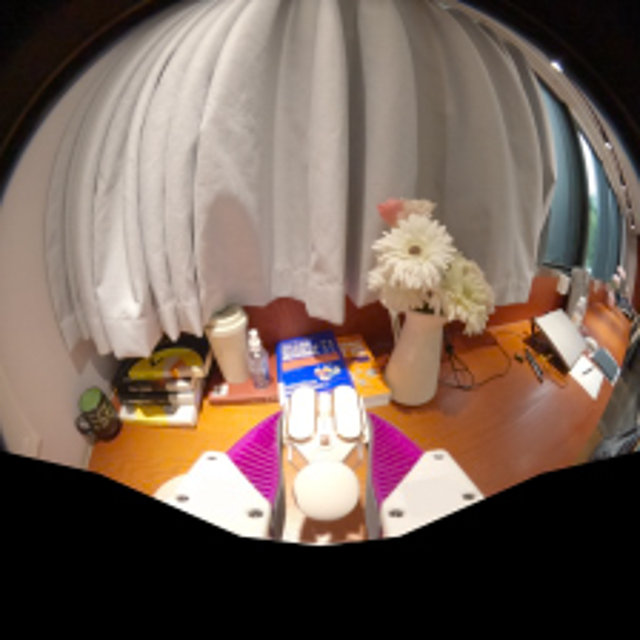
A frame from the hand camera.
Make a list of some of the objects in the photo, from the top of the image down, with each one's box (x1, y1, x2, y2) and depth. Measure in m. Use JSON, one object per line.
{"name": "pink flower", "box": [377, 200, 403, 226], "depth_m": 0.348}
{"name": "white daisy flower", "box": [369, 214, 454, 294], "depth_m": 0.319}
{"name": "white daisy flower", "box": [437, 254, 494, 334], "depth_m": 0.337}
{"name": "white daisy flower", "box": [380, 286, 429, 314], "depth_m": 0.369}
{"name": "white flower vase", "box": [386, 311, 446, 406], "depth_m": 0.461}
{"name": "clear pump bottle", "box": [249, 329, 271, 389], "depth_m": 0.474}
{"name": "blue book", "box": [277, 331, 354, 406], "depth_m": 0.545}
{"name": "orange book", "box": [337, 334, 391, 409], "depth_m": 0.533}
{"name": "black and yellow book", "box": [114, 334, 214, 394], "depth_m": 0.469}
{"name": "red book", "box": [206, 354, 277, 406], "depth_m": 0.496}
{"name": "black and yellow book", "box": [117, 377, 206, 429], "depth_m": 0.422}

